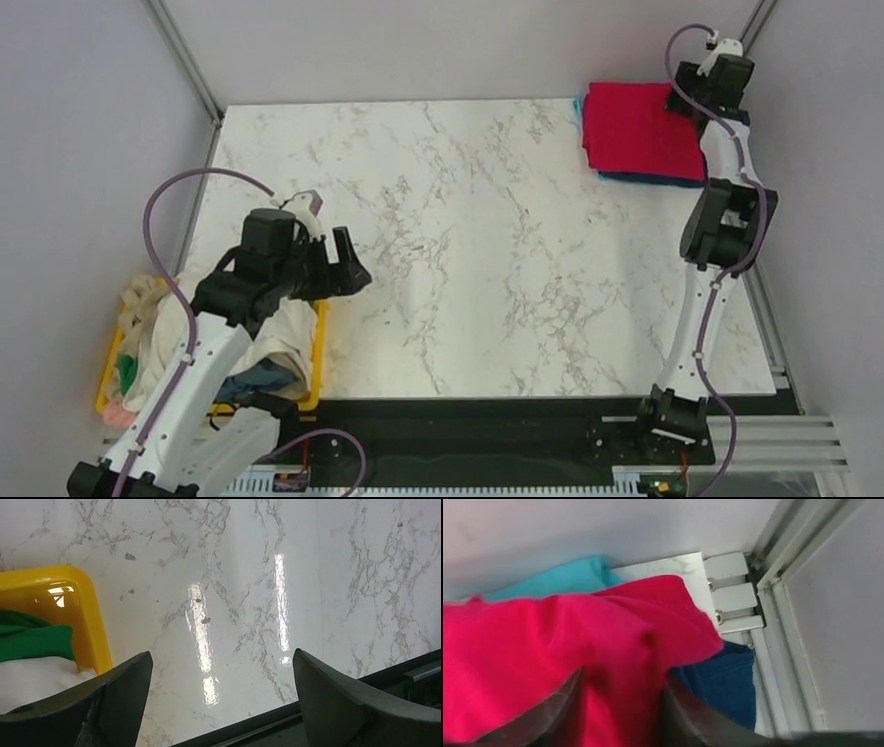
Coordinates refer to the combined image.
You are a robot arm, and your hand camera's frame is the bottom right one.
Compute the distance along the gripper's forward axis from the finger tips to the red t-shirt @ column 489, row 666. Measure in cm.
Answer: 1.8 centimeters
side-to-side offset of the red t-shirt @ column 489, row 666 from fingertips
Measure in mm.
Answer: 72 millimeters to the left
